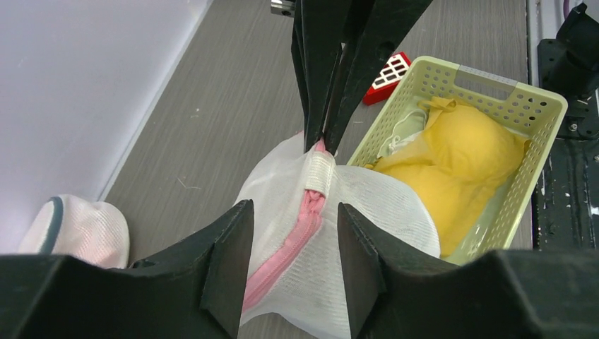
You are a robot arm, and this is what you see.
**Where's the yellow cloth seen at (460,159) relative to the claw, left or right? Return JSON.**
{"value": "right"}

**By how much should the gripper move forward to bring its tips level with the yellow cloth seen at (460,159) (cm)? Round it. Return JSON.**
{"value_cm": 21}

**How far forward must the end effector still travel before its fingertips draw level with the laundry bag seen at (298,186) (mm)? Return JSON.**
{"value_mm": 18}

